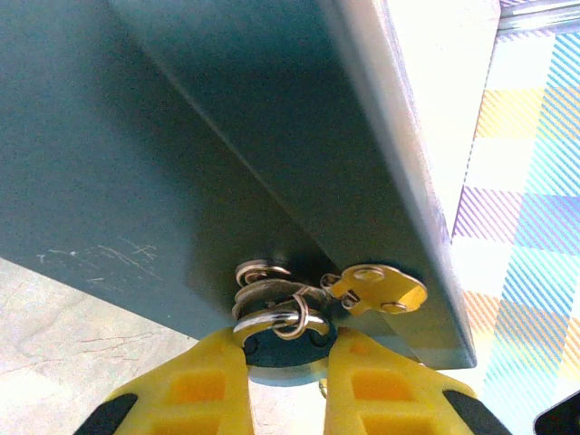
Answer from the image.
(1) What's the depth of the tin @ (x=182, y=136) in this frame?
Solution: 0.051 meters
(2) What's the depth of the padlock @ (x=283, y=343) in this frame?
Solution: 0.087 meters
(3) What's the depth of the surface at (x=534, y=103) in this frame?
Solution: 0.583 meters
(4) What's the depth of the surface at (x=281, y=367) in this frame?
Solution: 0.084 meters
(5) What's the depth of the surface at (x=514, y=289) in this frame?
Solution: 0.554 meters
(6) What's the depth of the surface at (x=371, y=253) in this frame?
Solution: 0.065 meters
